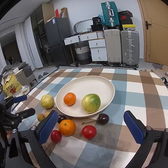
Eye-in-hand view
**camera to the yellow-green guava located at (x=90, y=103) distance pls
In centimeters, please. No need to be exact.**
Roughly 18 centimeters.

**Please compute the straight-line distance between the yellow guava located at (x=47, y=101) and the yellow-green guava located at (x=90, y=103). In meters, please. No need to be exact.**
Roughly 0.15 meters.

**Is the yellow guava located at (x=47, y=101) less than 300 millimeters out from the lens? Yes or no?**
Yes.

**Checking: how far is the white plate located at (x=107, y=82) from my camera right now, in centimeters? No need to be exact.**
Roughly 28 centimeters.

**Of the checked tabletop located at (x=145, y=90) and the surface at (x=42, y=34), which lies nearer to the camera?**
The checked tabletop located at (x=145, y=90).

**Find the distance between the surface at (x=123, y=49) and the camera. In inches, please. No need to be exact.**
Roughly 49 inches.

